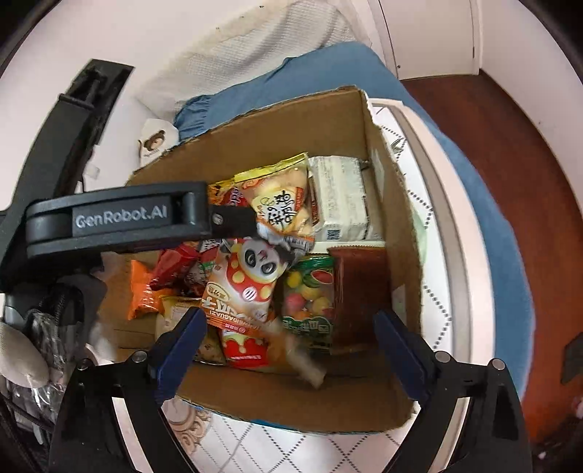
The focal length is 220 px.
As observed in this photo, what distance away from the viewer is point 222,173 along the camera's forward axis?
0.27 metres

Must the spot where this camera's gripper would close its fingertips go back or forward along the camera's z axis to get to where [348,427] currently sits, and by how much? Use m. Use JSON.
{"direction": "back", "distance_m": 0.043}

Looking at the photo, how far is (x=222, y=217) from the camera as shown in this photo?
0.10 m

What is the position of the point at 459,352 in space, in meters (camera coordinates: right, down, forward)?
(0.150, 0.096, 0.144)

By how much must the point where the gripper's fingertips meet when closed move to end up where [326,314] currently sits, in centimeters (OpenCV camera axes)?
(2.8, 2.1, 5.4)

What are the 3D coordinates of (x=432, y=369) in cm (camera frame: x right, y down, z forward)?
(5.1, 4.4, 6.1)

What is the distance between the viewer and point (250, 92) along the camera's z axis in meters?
1.01

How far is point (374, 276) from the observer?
17.1cm

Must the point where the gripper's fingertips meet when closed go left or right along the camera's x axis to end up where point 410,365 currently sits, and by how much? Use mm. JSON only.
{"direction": "right", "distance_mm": 45}

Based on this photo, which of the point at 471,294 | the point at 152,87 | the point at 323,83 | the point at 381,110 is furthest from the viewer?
the point at 152,87

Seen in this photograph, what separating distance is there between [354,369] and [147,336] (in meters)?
0.26

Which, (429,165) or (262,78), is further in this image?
(262,78)

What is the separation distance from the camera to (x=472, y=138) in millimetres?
908

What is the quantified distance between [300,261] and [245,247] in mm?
52

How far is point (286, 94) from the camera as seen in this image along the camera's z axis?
86.8 centimetres

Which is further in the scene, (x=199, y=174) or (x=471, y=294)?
(x=199, y=174)

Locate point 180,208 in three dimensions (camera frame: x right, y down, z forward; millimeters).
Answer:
(-38, -13, 70)

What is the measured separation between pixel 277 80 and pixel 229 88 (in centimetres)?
40.5

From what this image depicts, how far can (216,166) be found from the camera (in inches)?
10.20

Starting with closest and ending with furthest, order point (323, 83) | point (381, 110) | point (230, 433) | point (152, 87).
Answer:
point (230, 433), point (381, 110), point (323, 83), point (152, 87)

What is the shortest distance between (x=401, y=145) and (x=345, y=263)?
0.611 ft

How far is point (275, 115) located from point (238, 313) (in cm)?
18.6

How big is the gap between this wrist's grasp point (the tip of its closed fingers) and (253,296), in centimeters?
6.4

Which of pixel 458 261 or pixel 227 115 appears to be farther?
pixel 227 115

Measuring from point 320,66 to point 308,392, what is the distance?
1225 mm

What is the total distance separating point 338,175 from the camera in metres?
0.21

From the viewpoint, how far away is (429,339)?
16.8cm
